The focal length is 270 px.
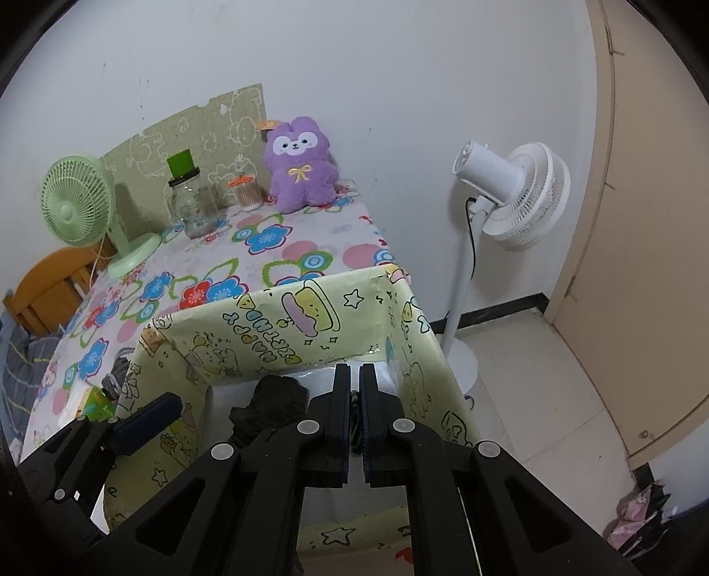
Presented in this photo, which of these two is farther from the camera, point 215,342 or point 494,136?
point 494,136

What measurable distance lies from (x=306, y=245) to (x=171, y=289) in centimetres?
23.9

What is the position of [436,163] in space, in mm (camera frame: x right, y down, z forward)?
(224, -371, 632)

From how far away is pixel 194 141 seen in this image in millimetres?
480

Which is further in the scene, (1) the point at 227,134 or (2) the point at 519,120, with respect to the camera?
(2) the point at 519,120

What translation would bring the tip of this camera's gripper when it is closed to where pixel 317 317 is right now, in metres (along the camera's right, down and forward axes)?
(-0.025, -0.027, 0.060)

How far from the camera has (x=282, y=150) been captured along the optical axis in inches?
18.50

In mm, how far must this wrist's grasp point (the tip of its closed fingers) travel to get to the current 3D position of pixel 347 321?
71

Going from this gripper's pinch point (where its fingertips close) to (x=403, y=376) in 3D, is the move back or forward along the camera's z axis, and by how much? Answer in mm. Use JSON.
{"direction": "forward", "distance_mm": 40}

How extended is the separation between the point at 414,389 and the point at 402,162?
628 mm

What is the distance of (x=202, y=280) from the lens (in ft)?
1.250

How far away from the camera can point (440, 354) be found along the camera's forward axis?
12.5 centimetres

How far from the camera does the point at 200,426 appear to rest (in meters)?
0.193

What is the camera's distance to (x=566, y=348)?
97.8 cm

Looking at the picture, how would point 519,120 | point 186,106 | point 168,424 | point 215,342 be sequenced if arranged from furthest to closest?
1. point 519,120
2. point 186,106
3. point 215,342
4. point 168,424

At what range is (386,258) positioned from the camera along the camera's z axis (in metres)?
0.355

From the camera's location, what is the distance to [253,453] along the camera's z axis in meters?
0.069

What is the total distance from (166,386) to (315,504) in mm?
138

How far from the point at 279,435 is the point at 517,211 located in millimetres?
609

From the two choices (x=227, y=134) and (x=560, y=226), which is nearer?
(x=227, y=134)

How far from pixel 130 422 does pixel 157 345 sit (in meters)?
0.081

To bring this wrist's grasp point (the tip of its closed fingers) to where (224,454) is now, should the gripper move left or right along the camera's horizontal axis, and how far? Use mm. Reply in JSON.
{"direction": "left", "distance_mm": 37}

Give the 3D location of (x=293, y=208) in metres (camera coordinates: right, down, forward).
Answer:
(-0.114, -0.185, 0.501)

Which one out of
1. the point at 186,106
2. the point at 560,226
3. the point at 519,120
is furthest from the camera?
the point at 560,226

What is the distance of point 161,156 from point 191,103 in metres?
0.153

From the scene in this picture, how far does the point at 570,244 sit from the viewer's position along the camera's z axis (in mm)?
856

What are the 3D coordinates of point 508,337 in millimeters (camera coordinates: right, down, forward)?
(714, 154, 1094)
